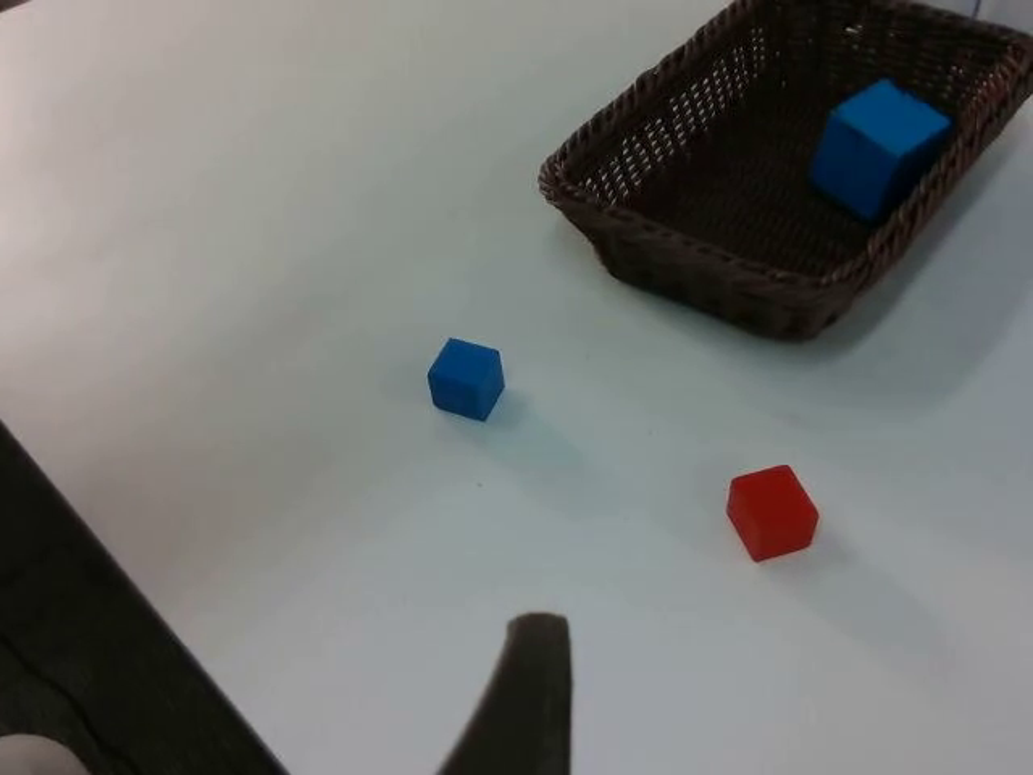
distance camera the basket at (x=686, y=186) ~0.617 meters.
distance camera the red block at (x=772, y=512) ~0.439 meters.
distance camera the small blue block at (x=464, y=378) ~0.497 meters.
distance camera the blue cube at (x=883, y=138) ~0.548 meters.
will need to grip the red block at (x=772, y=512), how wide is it ~0.035 meters.
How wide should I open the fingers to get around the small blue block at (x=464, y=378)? ~0.041 meters.
